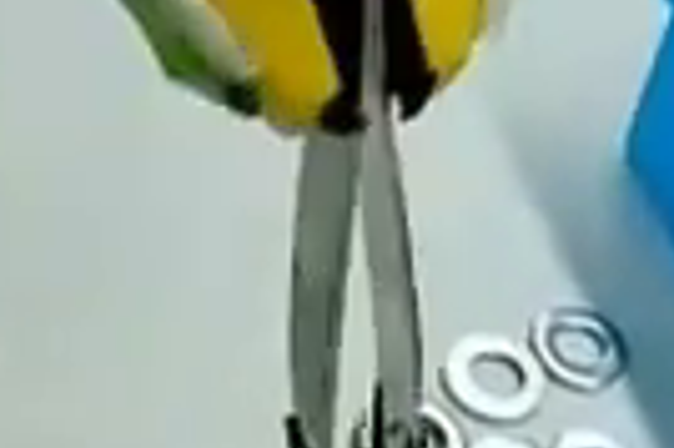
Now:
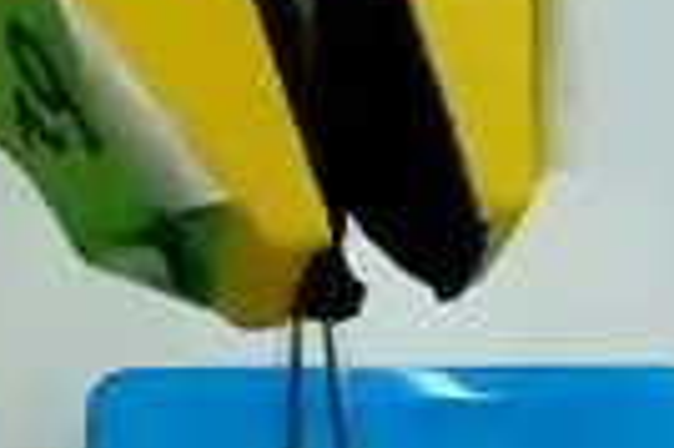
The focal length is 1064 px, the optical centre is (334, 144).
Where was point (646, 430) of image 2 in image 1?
out of view
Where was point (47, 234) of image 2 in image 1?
out of view
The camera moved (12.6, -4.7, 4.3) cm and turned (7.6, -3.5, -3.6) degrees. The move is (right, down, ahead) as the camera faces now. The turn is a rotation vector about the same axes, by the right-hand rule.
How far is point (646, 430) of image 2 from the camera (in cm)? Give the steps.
In image 1: out of view, so can't triangulate
Depth by eye ≈ 20.0 cm
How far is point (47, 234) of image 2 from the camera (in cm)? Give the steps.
In image 1: out of view, so can't triangulate
Depth by eye ≈ 28.6 cm
